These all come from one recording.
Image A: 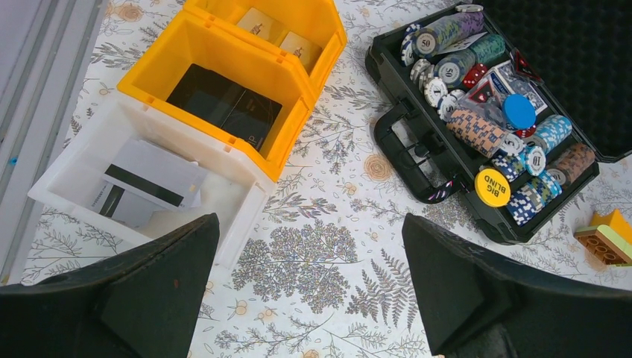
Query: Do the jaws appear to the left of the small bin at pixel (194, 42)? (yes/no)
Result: no
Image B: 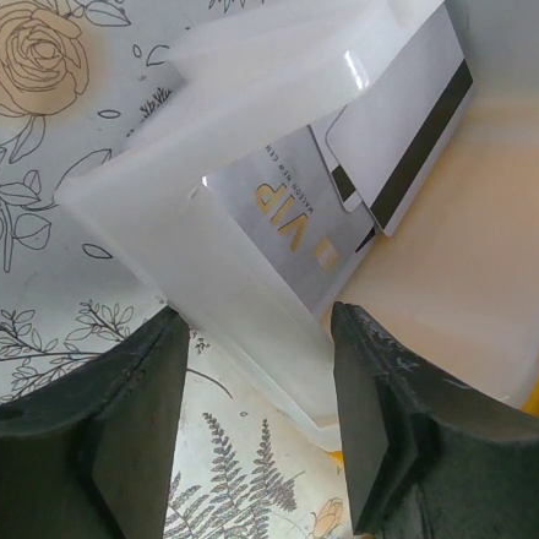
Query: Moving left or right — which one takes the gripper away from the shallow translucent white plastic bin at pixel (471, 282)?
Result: left
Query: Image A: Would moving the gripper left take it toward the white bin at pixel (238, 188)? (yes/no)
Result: yes
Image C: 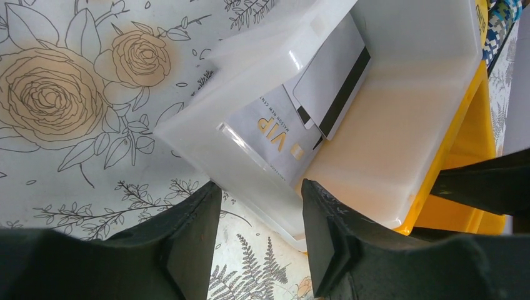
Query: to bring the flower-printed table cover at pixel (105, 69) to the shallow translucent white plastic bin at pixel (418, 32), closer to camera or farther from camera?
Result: farther
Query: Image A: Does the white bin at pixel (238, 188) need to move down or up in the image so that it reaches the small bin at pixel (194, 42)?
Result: up
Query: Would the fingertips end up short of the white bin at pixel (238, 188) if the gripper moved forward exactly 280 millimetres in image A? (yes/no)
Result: no
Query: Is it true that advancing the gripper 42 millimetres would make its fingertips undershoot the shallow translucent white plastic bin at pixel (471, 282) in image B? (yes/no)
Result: no
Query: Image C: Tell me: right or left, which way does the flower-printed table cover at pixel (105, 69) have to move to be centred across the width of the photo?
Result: right
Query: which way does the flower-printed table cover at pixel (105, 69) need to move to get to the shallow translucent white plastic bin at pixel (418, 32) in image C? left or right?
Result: right
